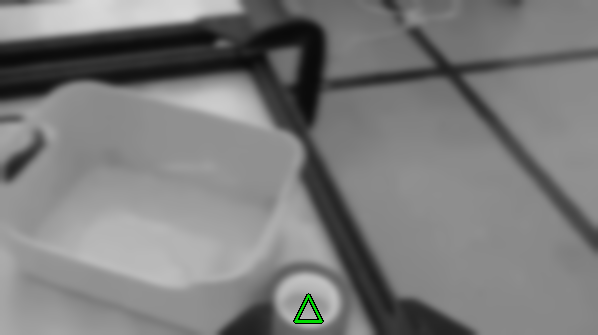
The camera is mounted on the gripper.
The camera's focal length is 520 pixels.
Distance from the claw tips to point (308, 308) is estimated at 255 millimetres.
